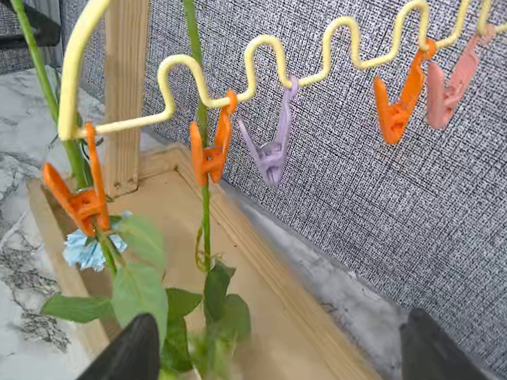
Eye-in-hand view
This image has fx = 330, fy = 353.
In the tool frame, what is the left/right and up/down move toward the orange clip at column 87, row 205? Shift 120 millimetres to the left and 34 millimetres down.
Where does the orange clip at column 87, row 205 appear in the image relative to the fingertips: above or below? In the image, the orange clip at column 87, row 205 is above the fingertips.
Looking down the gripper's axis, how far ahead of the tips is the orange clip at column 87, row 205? It's 104 millimetres.
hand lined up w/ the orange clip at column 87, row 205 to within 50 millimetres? no
